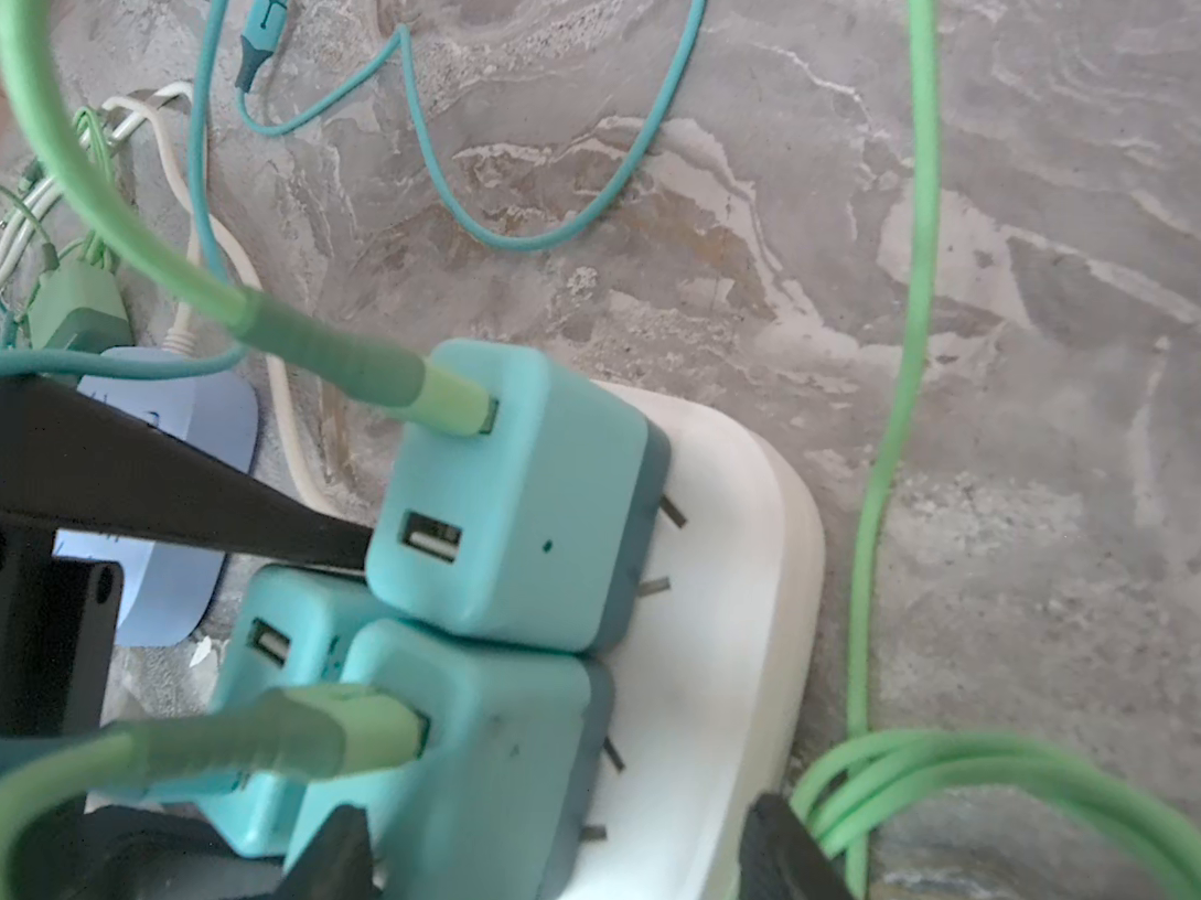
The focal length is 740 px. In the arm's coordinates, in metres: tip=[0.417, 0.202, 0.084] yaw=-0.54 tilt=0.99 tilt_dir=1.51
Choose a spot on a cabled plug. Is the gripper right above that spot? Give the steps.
Cabled plug: at (482, 805)
Where the gripper would land: (660, 812)
Offset right in the image ~ -0.010 m
Offset up in the image ~ 0.002 m
Image right, in the arm's axes = (cos(yaw), sin(yaw)) = (cos(-0.54), sin(-0.54)) = (0.858, -0.514)
Image up, in the arm's axes = (-sin(yaw), cos(yaw)) = (0.514, 0.858)
Move = offset right * image right + offset up * image up = -0.010 * (0.858, -0.514) + 0.002 * (0.514, 0.858) = (-0.008, 0.007) m
Target = tip + move = (0.417, 0.202) + (-0.008, 0.007) = (0.409, 0.209) m
Length of the move = sqrt((-0.008)**2 + 0.007**2) = 0.011 m
Lined up (within 0.02 m)? 0.011 < 0.02, so yes
